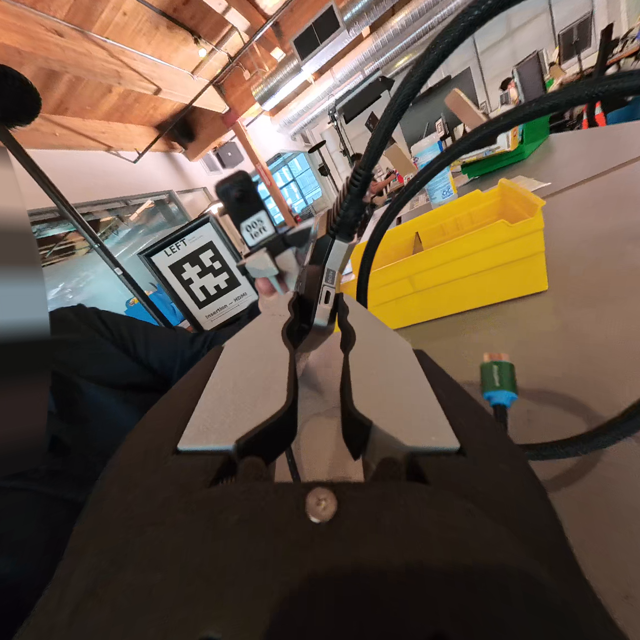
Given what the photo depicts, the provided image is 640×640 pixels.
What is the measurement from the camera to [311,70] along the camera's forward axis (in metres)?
3.865

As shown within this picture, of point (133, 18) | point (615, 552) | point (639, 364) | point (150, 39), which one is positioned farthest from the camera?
point (150, 39)

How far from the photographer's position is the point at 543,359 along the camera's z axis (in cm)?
24.0

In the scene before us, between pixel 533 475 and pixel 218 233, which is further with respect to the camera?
pixel 218 233

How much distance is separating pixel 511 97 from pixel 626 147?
4.516 metres

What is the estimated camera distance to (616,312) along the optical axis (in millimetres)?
243

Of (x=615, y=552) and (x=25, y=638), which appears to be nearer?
(x=25, y=638)

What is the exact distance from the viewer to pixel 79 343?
0.384 metres

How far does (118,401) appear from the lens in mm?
376

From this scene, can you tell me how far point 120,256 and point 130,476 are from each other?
16.644 feet

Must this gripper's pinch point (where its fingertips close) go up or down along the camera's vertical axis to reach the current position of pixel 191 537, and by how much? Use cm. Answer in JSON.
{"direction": "down", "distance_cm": 5.1}

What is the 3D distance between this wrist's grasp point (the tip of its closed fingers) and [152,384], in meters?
0.402

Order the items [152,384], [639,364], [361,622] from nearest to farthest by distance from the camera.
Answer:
[361,622] < [639,364] < [152,384]

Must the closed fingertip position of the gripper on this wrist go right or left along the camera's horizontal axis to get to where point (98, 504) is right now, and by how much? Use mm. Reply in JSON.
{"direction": "left", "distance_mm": 43}

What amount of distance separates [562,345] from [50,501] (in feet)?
1.763

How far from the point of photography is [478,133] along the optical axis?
0.094 meters

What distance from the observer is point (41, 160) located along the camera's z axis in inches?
123.24

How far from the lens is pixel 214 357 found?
0.090 metres

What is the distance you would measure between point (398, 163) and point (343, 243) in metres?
2.016

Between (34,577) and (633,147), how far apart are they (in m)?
1.101

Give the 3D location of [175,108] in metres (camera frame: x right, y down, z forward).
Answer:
(-2.380, -3.489, 4.422)

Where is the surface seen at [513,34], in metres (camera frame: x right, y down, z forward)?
(3.520, -5.194, 4.885)

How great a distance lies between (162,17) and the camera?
9.602 feet

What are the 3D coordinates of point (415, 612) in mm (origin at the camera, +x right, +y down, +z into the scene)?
(14, 42, 38)

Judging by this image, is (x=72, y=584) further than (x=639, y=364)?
No

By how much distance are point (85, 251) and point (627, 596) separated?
514.7 centimetres

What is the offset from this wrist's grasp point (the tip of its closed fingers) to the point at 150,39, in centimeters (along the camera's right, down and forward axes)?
(-194.6, -321.7, 293.7)
